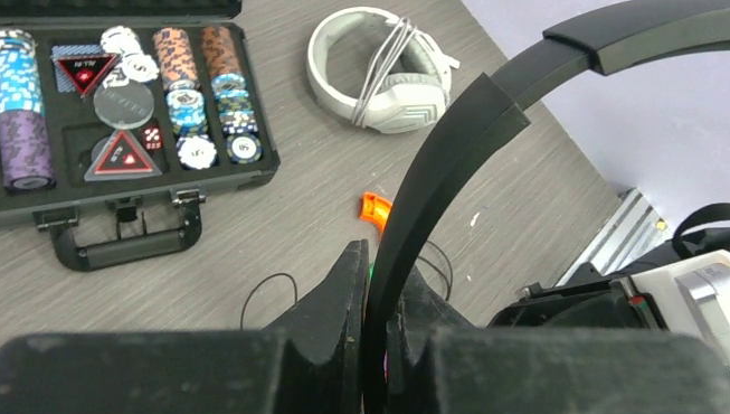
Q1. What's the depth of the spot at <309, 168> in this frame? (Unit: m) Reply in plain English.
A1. The spot at <309, 168> is at a depth of 0.636 metres.

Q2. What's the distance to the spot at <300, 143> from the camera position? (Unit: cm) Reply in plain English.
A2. The distance between the lens and the spot at <300, 143> is 64.4 centimetres.

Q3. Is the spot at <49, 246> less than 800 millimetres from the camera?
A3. yep

